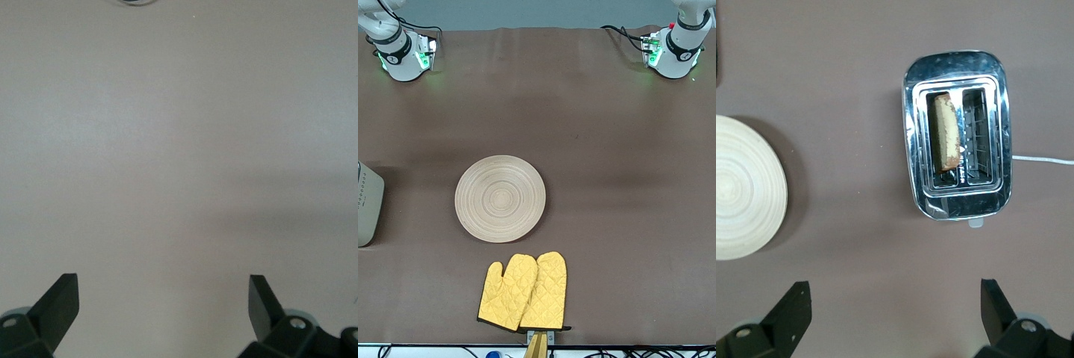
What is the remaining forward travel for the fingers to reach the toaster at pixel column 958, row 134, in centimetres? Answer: 23.1
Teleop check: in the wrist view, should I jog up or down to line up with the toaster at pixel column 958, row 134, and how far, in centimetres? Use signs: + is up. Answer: 9.4
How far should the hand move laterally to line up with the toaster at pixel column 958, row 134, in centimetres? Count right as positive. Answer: 6.9
